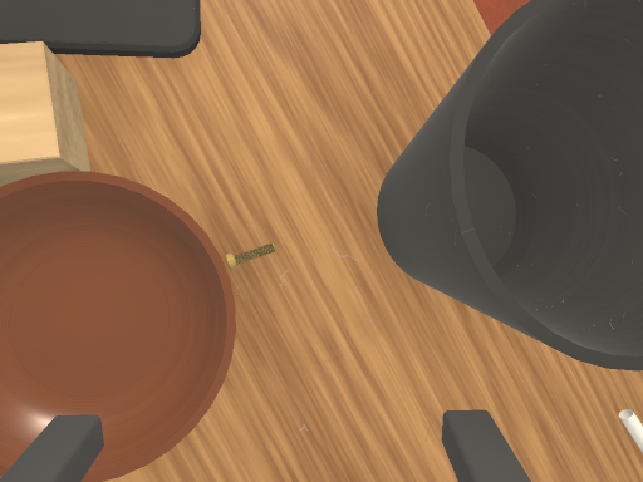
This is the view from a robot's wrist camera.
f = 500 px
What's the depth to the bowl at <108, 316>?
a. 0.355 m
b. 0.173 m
b
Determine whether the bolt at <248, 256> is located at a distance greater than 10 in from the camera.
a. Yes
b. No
b
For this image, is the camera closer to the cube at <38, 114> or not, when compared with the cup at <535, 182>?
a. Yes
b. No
a
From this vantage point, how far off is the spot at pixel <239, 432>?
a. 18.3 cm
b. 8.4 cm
a
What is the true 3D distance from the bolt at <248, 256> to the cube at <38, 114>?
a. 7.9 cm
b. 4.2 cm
a
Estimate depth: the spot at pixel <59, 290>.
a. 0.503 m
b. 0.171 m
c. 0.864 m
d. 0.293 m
b
